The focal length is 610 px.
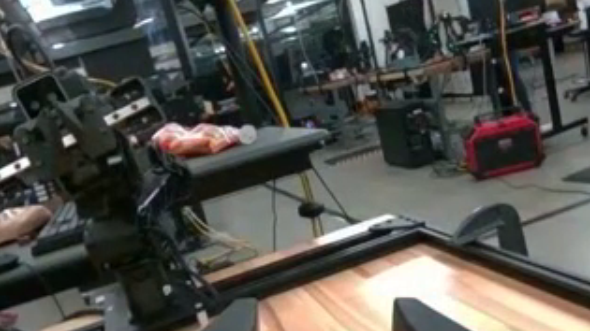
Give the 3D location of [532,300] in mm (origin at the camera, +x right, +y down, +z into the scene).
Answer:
(228, 130, 577)

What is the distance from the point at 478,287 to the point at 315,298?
190 millimetres

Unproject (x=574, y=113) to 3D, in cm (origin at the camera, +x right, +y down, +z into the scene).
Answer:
(203.5, -37.5, 451.3)

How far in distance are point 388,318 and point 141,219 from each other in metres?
0.300

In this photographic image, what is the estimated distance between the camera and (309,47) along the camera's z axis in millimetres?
5244

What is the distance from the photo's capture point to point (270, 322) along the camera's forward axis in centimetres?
67.0

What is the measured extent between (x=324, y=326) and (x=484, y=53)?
3.975m

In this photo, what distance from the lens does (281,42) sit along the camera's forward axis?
5179 mm

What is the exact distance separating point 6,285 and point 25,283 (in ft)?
0.092

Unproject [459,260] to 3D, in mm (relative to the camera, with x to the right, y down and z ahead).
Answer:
(197, 115, 724)

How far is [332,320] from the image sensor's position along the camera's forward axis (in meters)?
0.641

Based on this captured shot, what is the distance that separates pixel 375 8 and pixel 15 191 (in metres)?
5.060

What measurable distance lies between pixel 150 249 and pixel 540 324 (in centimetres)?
43.2

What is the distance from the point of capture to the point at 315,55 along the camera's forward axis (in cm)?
525.4

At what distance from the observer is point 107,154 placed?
597 mm

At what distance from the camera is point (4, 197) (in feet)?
1.799

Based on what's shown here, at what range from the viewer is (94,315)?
827mm

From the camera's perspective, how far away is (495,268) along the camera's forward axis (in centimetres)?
66.7
